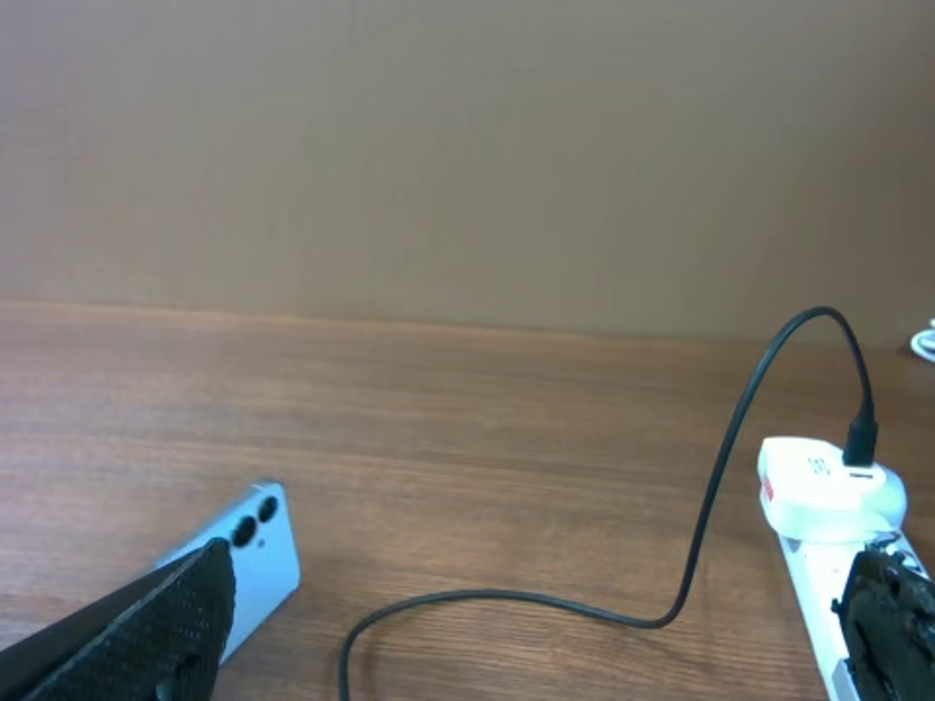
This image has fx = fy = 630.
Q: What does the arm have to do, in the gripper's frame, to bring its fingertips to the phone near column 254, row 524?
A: left by 13.1 cm; down by 12.1 cm; forward by 15.4 cm
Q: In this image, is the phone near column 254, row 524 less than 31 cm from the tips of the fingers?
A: yes
